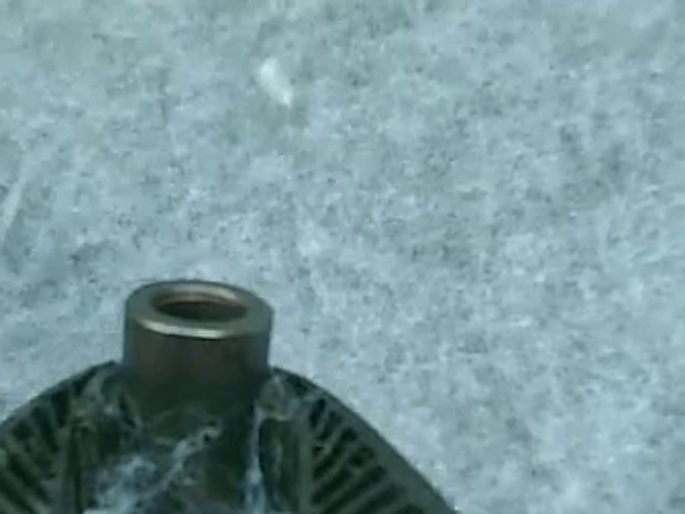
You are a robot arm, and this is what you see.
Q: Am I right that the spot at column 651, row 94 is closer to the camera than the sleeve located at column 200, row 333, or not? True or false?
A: False.
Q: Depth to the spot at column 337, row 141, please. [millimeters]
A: Approx. 167 mm.
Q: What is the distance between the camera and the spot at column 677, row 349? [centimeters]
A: Approx. 16 cm.
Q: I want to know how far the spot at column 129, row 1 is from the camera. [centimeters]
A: Approx. 17 cm.
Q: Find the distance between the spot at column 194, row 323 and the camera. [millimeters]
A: Approx. 106 mm.
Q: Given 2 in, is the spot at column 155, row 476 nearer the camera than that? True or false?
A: False.
